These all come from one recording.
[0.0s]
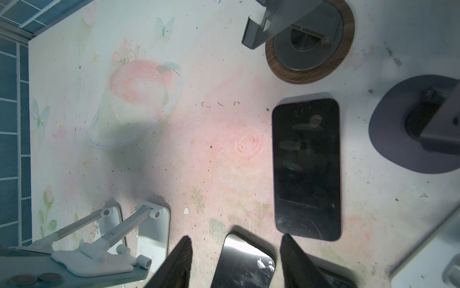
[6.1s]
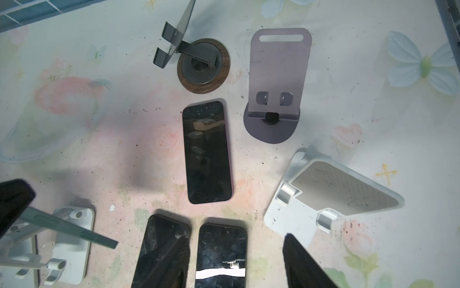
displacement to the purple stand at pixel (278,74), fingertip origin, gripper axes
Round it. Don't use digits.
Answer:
right: five centimetres, up: eight centimetres, forward: thirteen centimetres
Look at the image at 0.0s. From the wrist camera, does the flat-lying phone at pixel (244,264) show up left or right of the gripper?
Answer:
right
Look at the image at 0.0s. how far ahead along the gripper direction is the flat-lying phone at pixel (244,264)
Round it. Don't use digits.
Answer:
seven centimetres
